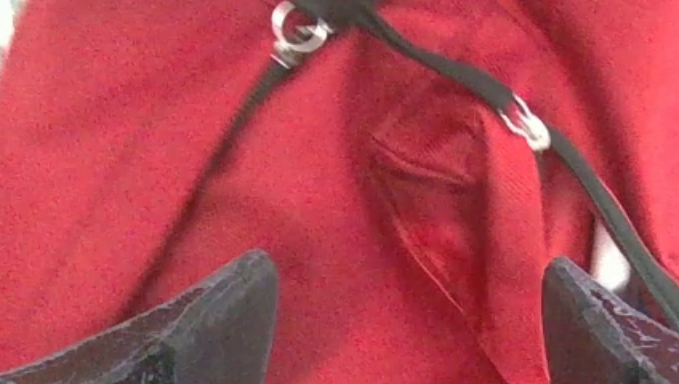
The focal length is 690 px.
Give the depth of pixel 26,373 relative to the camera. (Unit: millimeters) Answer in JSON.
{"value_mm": 90}
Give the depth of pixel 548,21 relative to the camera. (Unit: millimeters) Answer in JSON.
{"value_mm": 209}
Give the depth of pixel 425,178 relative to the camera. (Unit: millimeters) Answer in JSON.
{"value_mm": 209}
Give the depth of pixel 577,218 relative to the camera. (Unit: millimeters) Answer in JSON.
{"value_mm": 204}
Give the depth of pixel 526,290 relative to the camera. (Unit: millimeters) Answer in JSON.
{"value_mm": 205}
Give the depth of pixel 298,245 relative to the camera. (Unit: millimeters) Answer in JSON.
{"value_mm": 205}
